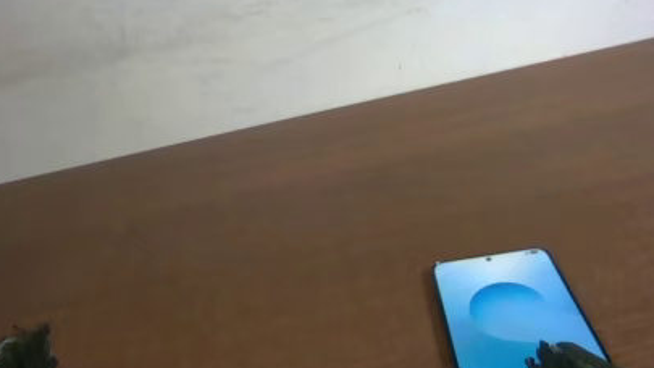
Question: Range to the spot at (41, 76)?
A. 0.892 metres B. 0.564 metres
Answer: B.

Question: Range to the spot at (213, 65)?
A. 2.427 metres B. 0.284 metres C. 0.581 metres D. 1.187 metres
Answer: C.

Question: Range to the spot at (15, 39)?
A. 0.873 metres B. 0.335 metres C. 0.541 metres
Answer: C.

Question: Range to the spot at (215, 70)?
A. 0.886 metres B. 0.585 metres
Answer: B.

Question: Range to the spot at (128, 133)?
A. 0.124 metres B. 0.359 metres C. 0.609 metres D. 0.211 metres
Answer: C.

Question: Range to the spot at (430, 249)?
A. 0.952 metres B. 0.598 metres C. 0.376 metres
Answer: C.

